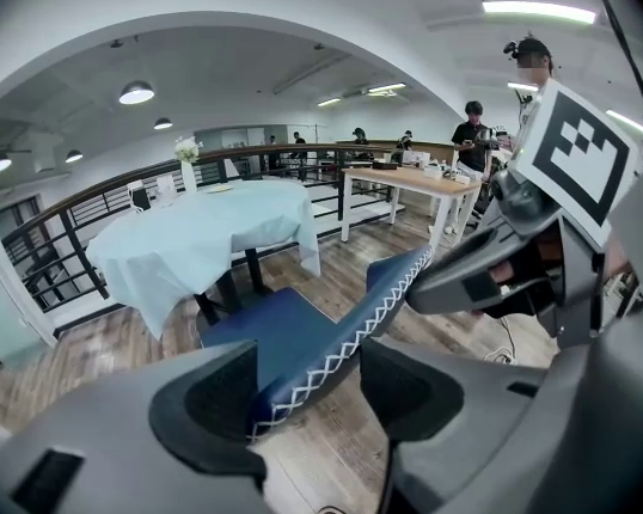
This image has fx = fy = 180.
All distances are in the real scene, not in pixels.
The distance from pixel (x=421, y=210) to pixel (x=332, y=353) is 348.0 centimetres.
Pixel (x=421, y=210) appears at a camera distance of 295.5 centimetres.
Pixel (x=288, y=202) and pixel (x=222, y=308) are 89.7 centimetres apart.
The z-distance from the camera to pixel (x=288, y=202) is 60.5 centimetres.
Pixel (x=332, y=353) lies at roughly 8.0 centimetres from the camera.
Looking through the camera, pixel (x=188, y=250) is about 35.5 centimetres away.
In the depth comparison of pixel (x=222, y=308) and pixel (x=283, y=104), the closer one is pixel (x=222, y=308).
